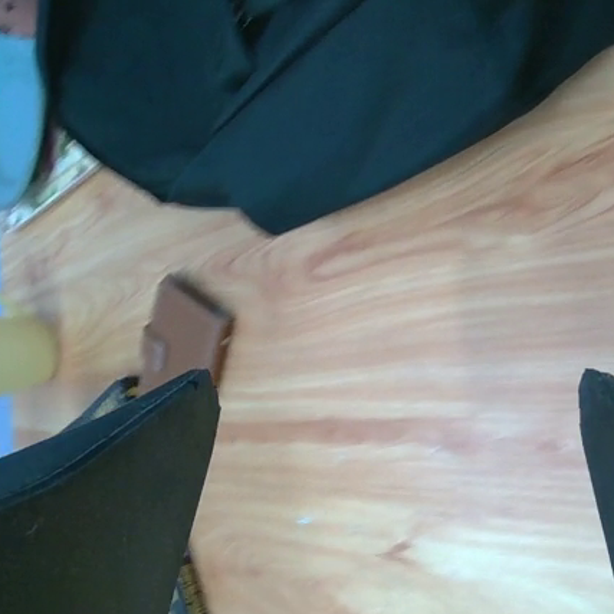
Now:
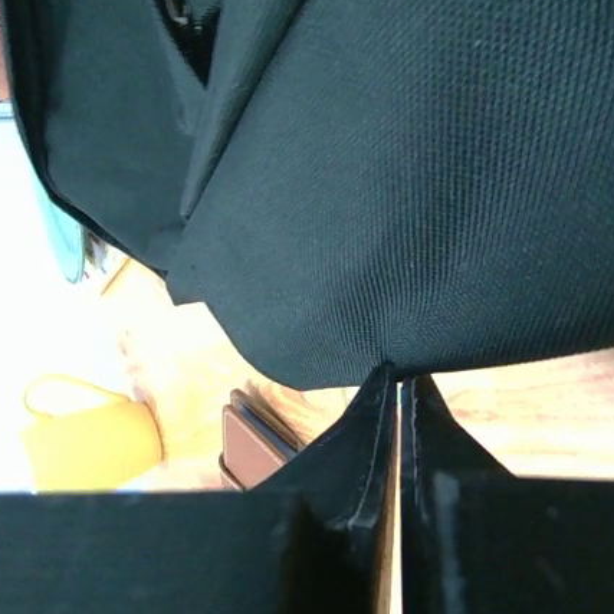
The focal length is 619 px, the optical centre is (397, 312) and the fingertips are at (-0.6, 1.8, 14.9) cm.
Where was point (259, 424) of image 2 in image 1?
[191, 297]
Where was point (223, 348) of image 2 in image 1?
[160, 248]
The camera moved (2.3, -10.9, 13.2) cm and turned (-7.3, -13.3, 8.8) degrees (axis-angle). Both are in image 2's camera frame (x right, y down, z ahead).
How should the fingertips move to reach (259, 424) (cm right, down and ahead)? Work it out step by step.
In image 1: (191, 297)
Lens distortion: small
With the camera's turn undone = (191, 297) rotated by (7.3, 13.3, -8.8) degrees = (334, 240)
Parallax in y = 240 - 424 = -184 px
Pixels from centre = 240 - 312 = -72 px
Depth = (focal length * move down - pixels from centre * move ahead) / parallax = (619 * (-10.9) - (-72) * 13.2) / (-184) = (-6747.1 - (-950.4)) / (-184) = -5796.7 / (-184) = 31.5 cm
Right of the camera = (x - centre x) * depth / focal length = (259 - 397) * 31.5 / 619 = -7.0 cm
Down from the camera = (y - centre y) * depth / focal length = (424 - 312) * 31.5 / 619 = 5.7 cm
Offset = (right, down, depth) - fingertips = (-7.0, 5.7, 31.5) - (-0.6, 1.8, 14.9) = (-6.4, 3.9, 16.6) cm
Between the fingers? no
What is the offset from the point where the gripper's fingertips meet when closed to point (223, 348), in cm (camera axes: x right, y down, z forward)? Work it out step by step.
In image 1: (160, 248)
Lens distortion: small
With the camera's turn undone = (160, 248) rotated by (7.3, 13.3, -8.8) degrees = (298, 198)
Parallax in y = 198 - 348 = -150 px
Pixels from centre = 198 - 312 = -114 px
Depth = (focal length * move down - pixels from centre * move ahead) / parallax = (619 * (-10.9) - (-114) * 13.2) / (-150) = (-6747.1 - (-1504.8)) / (-150) = -5242.3 / (-150) = 34.9 cm
Right of the camera = (x - centre x) * depth / focal length = (223 - 397) * 34.9 / 619 = -9.8 cm
Down from the camera = (y - centre y) * depth / focal length = (348 - 312) * 34.9 / 619 = 2.0 cm
Offset = (right, down, depth) - fingertips = (-9.8, 2.0, 34.9) - (-0.6, 1.8, 14.9) = (-9.2, 0.2, 20.0) cm
Between the fingers? no
